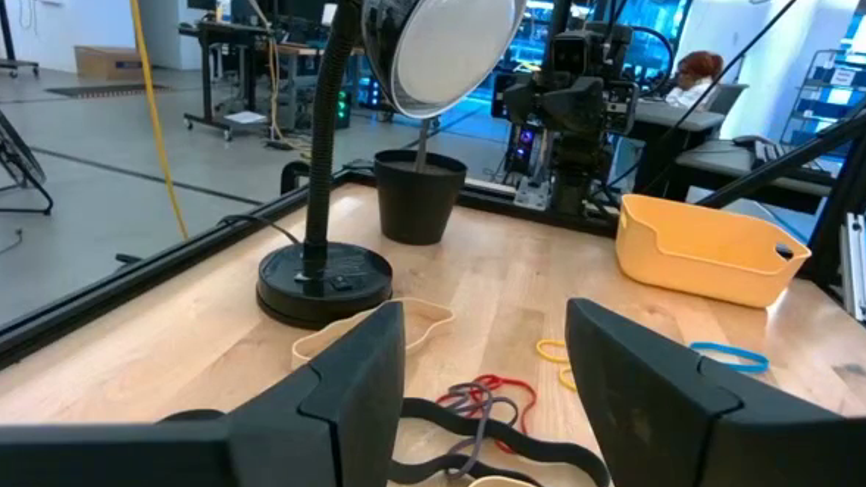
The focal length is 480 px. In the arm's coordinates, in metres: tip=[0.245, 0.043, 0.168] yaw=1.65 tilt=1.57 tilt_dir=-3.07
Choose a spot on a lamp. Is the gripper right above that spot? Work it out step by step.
Lamp: at (433, 11)
Going straight down, the gripper lands: below the image
Error right in the image: about -0.025 m
Error up in the image: about 0.212 m
Image right, in the arm's axes = (cos(yaw), sin(yaw)) = (cos(1.65), sin(1.65)) = (-0.079, 0.997)
Image up, in the arm's axes = (-sin(yaw), cos(yaw)) = (-0.997, -0.079)
Move = error right * image right + error up * image up = -0.025 * (-0.079, 0.997) + 0.212 * (-0.997, -0.079) = (-0.209, -0.042) m
Goal = tip + move = (0.245, 0.043) + (-0.209, -0.042) = (0.036, 0.001) m
Distance to move = sqrt((-0.209)^2 + (-0.042)^2) = 0.213 m
Lined up (within 0.02 m)? 0.213 >= 0.02, so no
